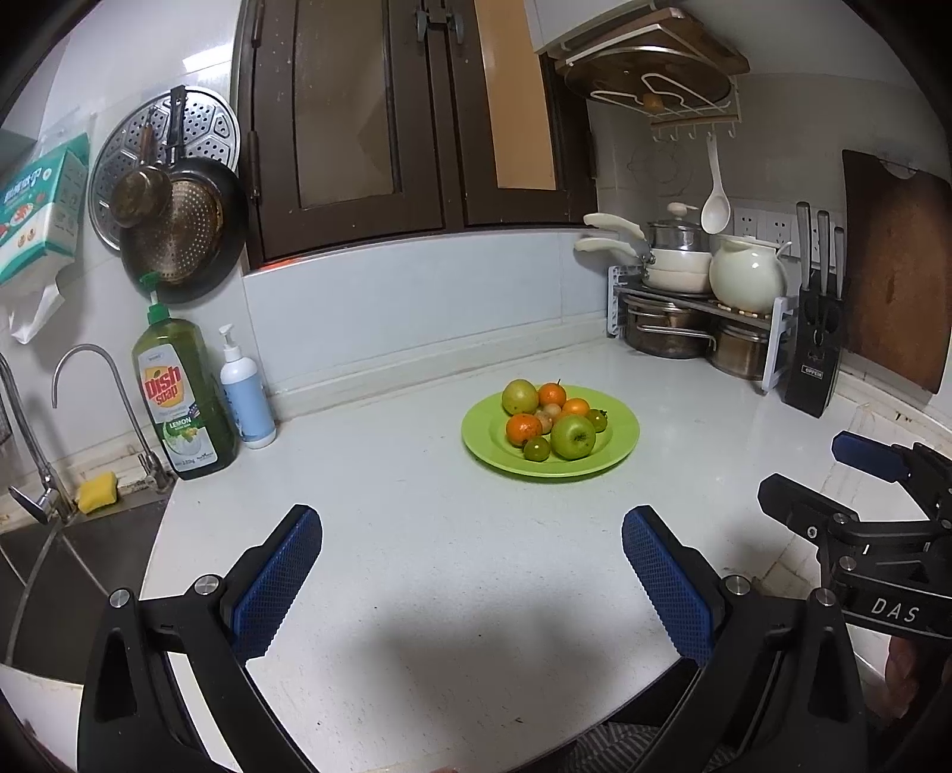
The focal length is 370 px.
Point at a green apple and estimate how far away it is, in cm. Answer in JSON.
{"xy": [573, 436], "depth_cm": 37.4}
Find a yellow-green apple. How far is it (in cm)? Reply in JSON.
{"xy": [519, 396], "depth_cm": 47.1}
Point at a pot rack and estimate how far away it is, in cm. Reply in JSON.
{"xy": [782, 342], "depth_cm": 45.3}
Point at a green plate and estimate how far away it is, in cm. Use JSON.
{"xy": [619, 440], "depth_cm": 40.1}
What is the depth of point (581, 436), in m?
0.375
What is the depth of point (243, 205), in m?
0.398
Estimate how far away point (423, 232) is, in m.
0.627
